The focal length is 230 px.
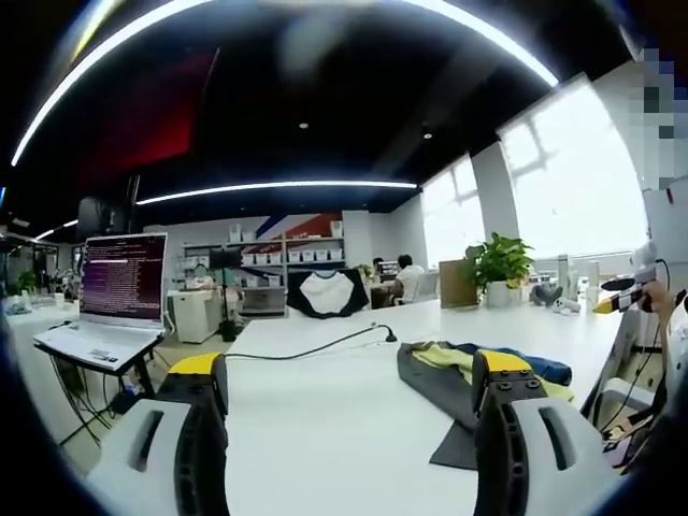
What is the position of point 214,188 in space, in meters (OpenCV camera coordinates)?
(-2.514, -1.220, 3.458)

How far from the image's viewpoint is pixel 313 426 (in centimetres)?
27.6

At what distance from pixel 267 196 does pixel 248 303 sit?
2444 mm

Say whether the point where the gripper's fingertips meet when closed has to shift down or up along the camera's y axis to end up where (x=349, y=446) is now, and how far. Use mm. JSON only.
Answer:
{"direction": "down", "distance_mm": 208}

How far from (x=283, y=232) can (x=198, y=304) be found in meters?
2.95

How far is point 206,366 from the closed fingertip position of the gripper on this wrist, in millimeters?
79

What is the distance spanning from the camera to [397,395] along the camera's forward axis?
360 mm

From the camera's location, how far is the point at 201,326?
2.73 m

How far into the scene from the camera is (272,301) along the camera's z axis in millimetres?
4801

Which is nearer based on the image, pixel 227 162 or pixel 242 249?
pixel 227 162

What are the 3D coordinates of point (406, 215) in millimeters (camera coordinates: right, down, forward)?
(1310, -954, 5249)

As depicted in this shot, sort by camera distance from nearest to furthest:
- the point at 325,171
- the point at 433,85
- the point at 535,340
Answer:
the point at 535,340 → the point at 433,85 → the point at 325,171

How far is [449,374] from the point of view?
15.20 inches

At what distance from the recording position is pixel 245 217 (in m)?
5.26

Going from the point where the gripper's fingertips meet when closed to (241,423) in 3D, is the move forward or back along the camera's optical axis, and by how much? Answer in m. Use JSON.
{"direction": "forward", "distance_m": 0.137}

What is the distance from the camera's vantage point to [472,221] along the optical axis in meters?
3.18

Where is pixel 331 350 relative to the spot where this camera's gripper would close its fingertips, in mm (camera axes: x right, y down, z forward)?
(-60, 240, 521)

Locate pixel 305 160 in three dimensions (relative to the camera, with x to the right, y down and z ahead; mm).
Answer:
(-724, -1485, 3283)

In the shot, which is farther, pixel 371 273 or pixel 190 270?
pixel 190 270

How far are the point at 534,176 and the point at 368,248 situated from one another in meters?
4.10

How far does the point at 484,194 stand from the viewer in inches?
109.00

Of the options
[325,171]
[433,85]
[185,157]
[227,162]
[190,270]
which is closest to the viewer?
[433,85]

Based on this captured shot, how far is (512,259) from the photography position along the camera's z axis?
860 mm

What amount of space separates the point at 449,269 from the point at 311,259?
431.7 cm

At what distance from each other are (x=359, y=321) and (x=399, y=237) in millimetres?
4890

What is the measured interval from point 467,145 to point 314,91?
2.37 metres
